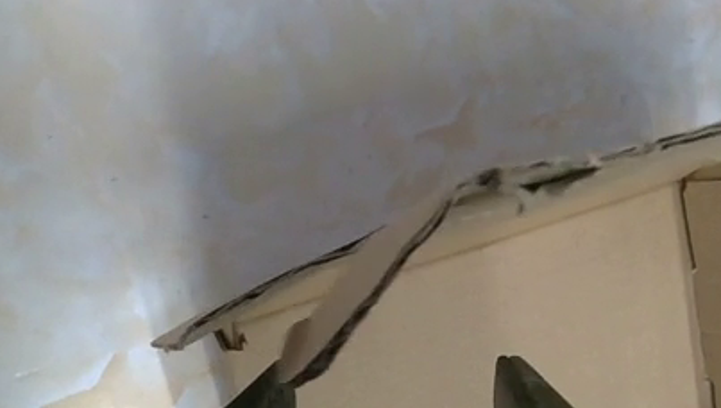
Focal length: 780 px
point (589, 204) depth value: 30.0 centimetres
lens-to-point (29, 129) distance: 22.4 centimetres
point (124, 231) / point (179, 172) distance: 2.4 centimetres
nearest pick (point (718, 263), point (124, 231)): point (124, 231)
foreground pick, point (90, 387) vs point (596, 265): point (90, 387)
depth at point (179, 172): 24.2 centimetres
